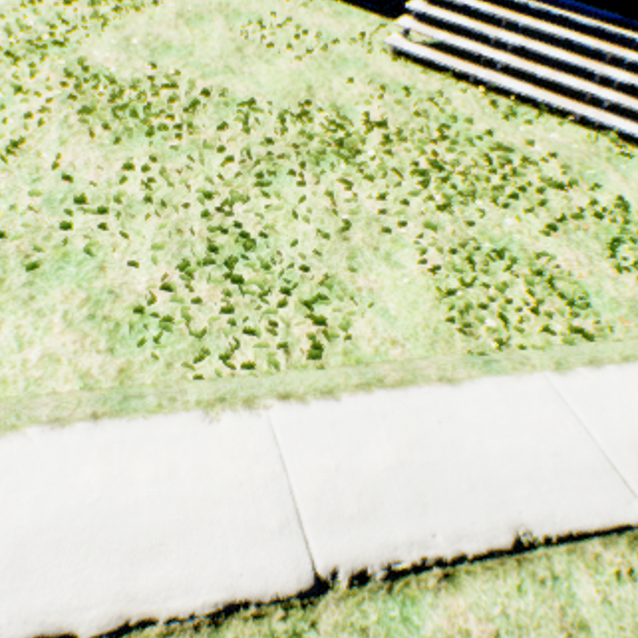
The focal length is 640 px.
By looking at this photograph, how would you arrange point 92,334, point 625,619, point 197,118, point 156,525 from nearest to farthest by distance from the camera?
point 156,525, point 625,619, point 92,334, point 197,118

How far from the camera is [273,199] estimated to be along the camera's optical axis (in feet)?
19.8

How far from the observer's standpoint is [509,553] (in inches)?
156

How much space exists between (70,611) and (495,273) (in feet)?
14.6

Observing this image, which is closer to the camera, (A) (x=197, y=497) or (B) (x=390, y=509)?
(A) (x=197, y=497)

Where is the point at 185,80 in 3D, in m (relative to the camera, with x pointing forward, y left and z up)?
(7.35, 1.63, 2.92)

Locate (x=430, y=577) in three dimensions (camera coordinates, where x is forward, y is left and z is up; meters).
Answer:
(3.73, -0.57, -1.38)

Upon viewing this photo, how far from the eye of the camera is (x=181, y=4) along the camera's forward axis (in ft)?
29.8

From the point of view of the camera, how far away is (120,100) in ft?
21.9

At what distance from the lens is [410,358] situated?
4.99 meters

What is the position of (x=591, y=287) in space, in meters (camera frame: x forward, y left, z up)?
(6.25, -2.46, 0.33)

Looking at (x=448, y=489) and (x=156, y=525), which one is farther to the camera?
(x=448, y=489)

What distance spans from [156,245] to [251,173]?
5.23ft

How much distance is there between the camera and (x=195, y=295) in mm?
4886

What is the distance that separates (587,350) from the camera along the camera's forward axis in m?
5.41

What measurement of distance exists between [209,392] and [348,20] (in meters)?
8.06

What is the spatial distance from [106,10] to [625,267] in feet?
23.9

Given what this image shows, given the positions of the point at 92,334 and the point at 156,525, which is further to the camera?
the point at 92,334

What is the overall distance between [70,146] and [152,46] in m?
2.71

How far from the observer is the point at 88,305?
4.53m

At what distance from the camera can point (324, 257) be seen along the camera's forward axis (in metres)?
5.60

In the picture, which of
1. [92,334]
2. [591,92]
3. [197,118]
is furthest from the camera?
[591,92]

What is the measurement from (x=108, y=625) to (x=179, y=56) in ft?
22.2
